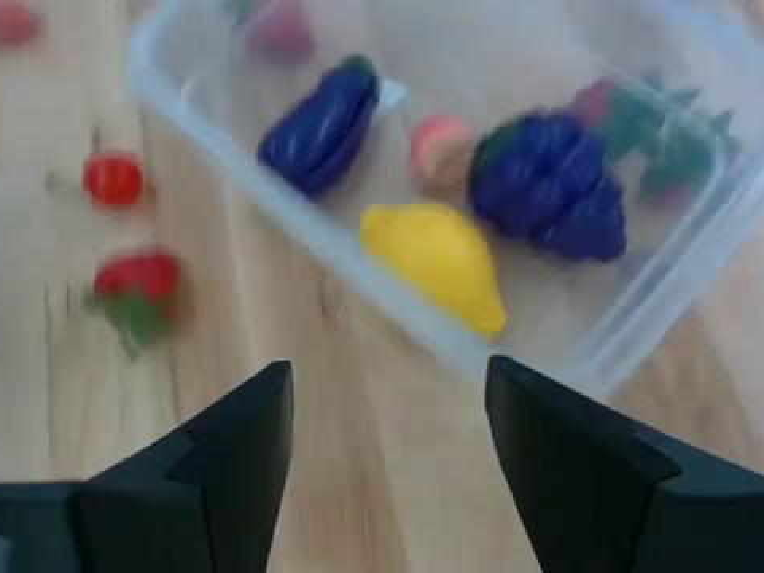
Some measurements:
(1) Dragging a cursor across the photo from the left edge to the right edge, which would it pass first, the pink fruit at [279, 40] or the yellow lemon? Return JSON.
Solution: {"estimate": "the pink fruit"}
(2) Would a rule saying the gripper must be to the left of the pink fruit at [279, 40], in the camera's view, be satisfied? Return JSON.
Solution: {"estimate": "no"}
(3) Suppose you tipped the photo onto its side so its top edge faced right. Which of the yellow lemon or the pink fruit at [279, 40] would sit nearer the left edge? Return JSON.
Solution: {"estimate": "the yellow lemon"}
(4) Is `depth(the pink fruit at [279, 40]) - depth(the yellow lemon)` negative or positive? Return JSON.
Solution: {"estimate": "positive"}
